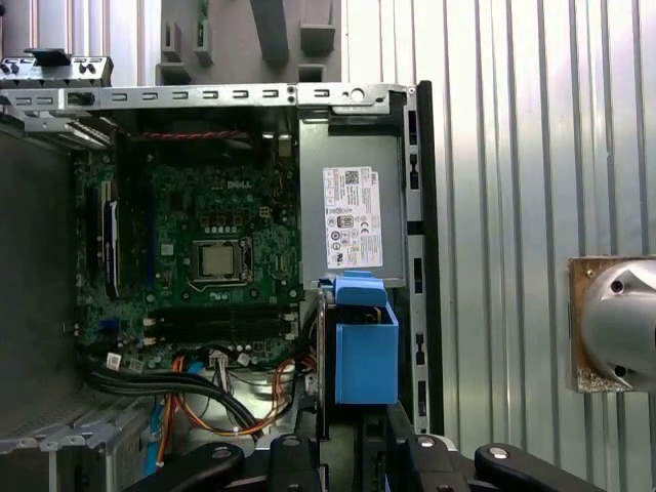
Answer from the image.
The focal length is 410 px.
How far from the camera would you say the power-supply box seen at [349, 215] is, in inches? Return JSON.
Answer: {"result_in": 12.3}
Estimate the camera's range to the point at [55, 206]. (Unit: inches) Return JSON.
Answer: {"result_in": 16.2}
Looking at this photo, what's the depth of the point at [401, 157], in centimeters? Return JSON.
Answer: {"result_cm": 31.3}
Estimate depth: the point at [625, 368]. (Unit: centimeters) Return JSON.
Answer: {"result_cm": 43.7}
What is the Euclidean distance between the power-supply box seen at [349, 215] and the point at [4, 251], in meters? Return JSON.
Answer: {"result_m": 0.295}
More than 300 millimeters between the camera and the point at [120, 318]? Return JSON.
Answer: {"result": true}
